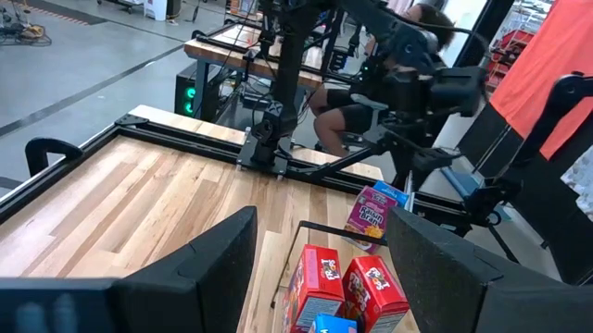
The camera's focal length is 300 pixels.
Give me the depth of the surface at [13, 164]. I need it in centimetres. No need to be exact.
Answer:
Maybe 176 centimetres.
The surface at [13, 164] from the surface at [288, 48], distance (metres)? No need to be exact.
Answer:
Just about 2.04 metres.
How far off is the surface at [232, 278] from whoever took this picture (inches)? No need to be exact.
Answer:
Somewhere near 3 inches.
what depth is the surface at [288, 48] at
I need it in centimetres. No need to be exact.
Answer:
62 centimetres or so.
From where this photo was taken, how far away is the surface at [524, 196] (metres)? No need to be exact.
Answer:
2.65 metres, roughly.
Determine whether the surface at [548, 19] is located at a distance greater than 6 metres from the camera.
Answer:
No.
